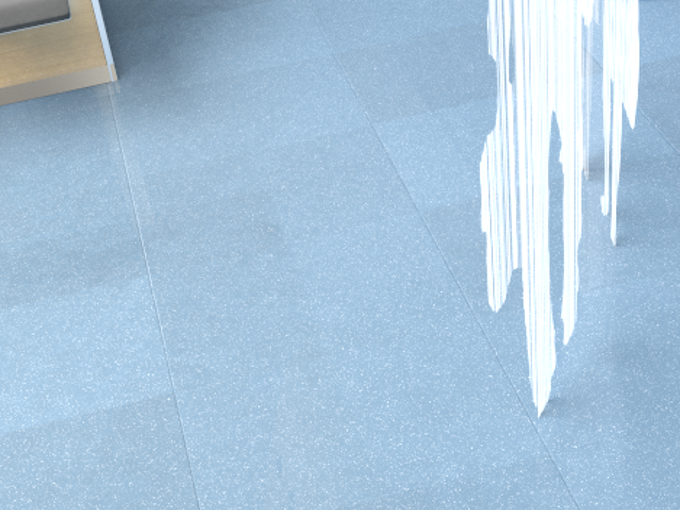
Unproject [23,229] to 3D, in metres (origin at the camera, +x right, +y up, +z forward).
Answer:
(-0.88, 0.07, 3.62)

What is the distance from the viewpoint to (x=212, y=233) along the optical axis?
349cm

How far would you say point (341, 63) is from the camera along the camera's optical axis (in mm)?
4201

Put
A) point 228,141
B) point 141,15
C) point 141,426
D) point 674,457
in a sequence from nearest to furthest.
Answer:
point 674,457 < point 141,426 < point 228,141 < point 141,15

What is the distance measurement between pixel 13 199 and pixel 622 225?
1.73 metres

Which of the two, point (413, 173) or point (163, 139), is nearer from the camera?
point (413, 173)

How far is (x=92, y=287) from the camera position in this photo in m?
3.35

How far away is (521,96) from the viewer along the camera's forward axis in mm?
2261

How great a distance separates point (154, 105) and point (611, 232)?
159 cm

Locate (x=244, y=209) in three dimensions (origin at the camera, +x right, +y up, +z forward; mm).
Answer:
(-264, 124, 3570)

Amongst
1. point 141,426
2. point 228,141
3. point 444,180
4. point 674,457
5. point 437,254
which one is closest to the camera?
point 674,457

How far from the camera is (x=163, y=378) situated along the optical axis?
119 inches

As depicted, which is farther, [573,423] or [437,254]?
[437,254]

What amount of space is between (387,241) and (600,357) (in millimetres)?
708

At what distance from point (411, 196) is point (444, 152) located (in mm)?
230

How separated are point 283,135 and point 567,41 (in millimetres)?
1551

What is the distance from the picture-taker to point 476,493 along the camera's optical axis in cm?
261

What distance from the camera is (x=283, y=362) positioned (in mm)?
3017

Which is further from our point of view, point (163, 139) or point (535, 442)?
point (163, 139)

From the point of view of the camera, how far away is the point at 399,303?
124 inches

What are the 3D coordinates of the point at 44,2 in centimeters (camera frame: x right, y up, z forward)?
(-87, 74, 384)

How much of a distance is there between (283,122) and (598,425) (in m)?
1.60

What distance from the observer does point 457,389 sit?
2.87 meters
